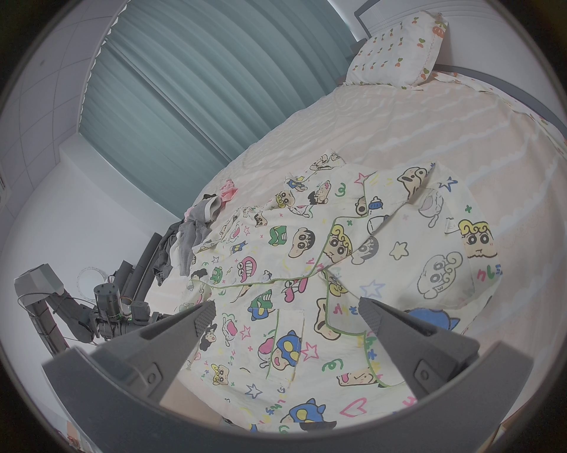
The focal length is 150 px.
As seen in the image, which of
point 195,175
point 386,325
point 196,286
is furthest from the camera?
point 195,175

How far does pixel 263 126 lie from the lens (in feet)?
4.25

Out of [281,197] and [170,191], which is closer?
[281,197]

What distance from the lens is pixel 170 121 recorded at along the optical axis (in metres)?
1.19

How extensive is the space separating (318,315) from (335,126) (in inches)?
20.12

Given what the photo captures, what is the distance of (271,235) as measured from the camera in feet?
0.95

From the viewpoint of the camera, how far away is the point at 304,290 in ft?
0.59

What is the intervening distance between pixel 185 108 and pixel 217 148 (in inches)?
21.97

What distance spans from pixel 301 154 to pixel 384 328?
452 millimetres

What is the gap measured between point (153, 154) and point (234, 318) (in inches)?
90.60

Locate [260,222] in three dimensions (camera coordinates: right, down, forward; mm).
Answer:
(-49, -8, 333)

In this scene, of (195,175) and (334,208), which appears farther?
(195,175)

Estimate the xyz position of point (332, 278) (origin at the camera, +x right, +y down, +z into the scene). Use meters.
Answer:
(0.057, 0.061, 0.169)

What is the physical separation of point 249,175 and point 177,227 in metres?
0.49

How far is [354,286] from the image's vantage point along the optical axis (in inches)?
6.12

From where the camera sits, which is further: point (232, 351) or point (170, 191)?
point (170, 191)

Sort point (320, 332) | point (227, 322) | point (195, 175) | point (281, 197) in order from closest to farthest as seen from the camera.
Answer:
point (320, 332) < point (227, 322) < point (281, 197) < point (195, 175)

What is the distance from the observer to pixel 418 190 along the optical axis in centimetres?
15.2

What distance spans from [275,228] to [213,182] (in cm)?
117.9

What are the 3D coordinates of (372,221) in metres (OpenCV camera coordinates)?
(0.108, -0.006, 0.170)

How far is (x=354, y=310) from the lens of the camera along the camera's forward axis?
137 mm

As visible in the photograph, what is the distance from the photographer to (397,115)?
0.26m

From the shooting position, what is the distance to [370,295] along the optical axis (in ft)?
0.45
